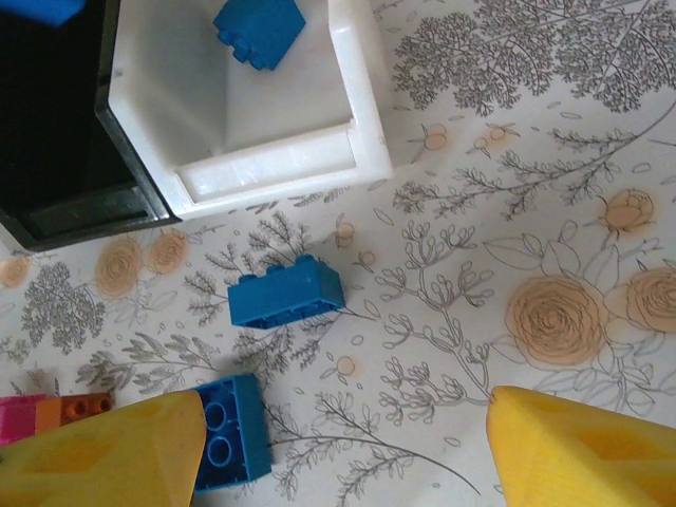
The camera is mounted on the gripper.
Q1. Estimate depth: the spot at x=129, y=344.
[a] 54.4 cm [b] 246.8 cm [c] 25.5 cm [d] 115.8 cm
A1. c

Q2. Checking: how far is the loose brick at x=285, y=293 from my camera right now?
[a] 33.0 cm [b] 10.9 cm [c] 18.9 cm
A2. c

Q3. What is the depth value of the spot at x=16, y=229?
[a] 51.4 cm [b] 213.6 cm [c] 104.8 cm [d] 25.2 cm
A3. d

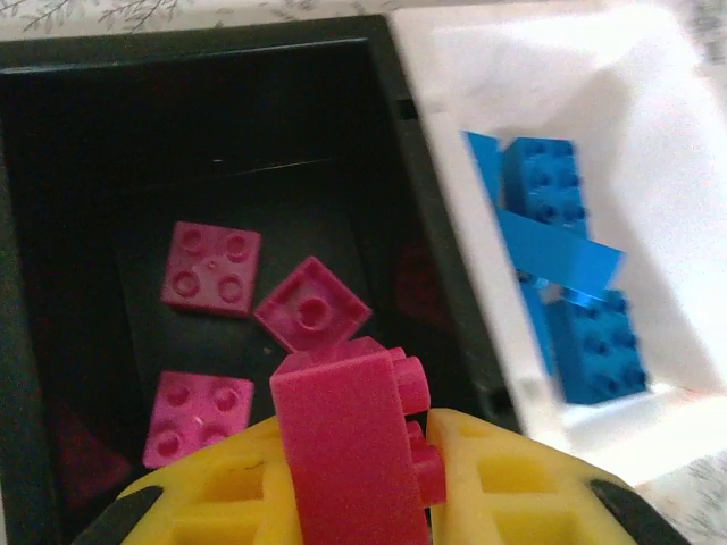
Q4. Estimate depth: the magenta brick at x=342, y=414.
[a] 10.4 cm [b] 4.0 cm [c] 6.5 cm [d] 16.8 cm
A4. c

Q5. Checking: how far is the spot at x=560, y=377 from my camera right now?
[a] 108.6 cm [b] 61.8 cm [c] 20.1 cm [d] 35.2 cm
A5. c

Q6. What is the depth value of the black bin at x=103, y=159?
[a] 9.4 cm [b] 15.6 cm
A6. b

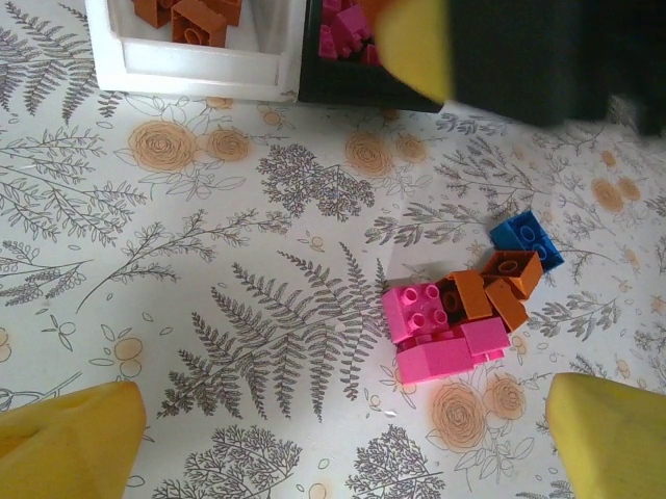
Q7. Estimate depth: the counter at x=208, y=260.
[a] 23.8 cm [b] 15.0 cm [c] 37.9 cm
A7. a

Q8. Checking: how far is the spot at x=509, y=41 from my camera right now?
[a] 11.0 cm [b] 3.1 cm [c] 20.7 cm [d] 5.8 cm
A8. a

Q9. What is the depth value of the spot at x=445, y=253?
[a] 16.2 cm [b] 30.1 cm
A9. b

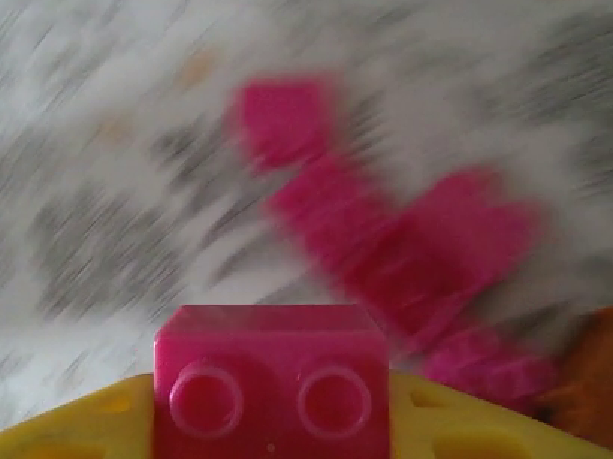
Q10. Estimate depth: the pink brick at x=272, y=416.
[a] 7.4 cm [b] 15.1 cm
A10. a

Q11. Checking: how far is the spot at x=88, y=310 from my camera right now?
[a] 21.6 cm [b] 46.8 cm
A11. a

Q12. What is the depth value of the spot at x=241, y=238?
[a] 5.5 cm [b] 13.6 cm [c] 21.4 cm [d] 8.6 cm
A12. c

